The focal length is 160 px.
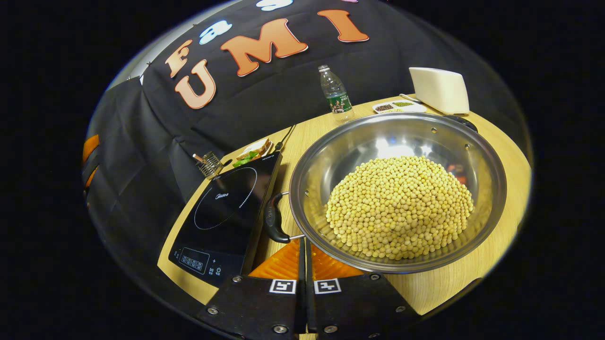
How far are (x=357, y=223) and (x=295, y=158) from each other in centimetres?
26.1

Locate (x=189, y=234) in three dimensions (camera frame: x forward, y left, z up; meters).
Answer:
(0.219, 0.234, -0.142)

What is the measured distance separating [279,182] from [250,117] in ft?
1.73

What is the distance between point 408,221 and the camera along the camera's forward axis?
13.5cm

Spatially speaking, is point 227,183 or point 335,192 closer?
point 335,192

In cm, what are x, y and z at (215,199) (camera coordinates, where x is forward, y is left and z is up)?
(28.9, 19.4, -6.3)

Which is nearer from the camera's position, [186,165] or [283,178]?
[283,178]

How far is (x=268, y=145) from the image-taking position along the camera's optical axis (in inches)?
20.07

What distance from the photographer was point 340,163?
237 millimetres

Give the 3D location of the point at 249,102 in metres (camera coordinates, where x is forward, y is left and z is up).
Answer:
(0.615, 0.258, 0.386)

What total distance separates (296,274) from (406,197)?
162 mm

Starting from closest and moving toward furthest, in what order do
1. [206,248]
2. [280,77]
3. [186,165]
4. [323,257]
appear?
[323,257]
[206,248]
[280,77]
[186,165]

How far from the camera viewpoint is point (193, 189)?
0.75 meters

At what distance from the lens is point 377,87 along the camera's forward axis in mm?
521

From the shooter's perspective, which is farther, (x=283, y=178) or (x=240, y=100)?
(x=240, y=100)

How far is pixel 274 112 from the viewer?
0.66 metres

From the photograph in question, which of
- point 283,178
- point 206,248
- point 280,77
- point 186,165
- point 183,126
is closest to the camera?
point 206,248

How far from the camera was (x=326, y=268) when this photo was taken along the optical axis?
0.282 ft

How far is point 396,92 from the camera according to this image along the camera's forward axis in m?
0.52

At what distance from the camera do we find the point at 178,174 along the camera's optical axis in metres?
0.69

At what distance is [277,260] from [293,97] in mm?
690

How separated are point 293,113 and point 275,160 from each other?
0.45 m

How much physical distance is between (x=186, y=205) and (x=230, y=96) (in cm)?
59.7
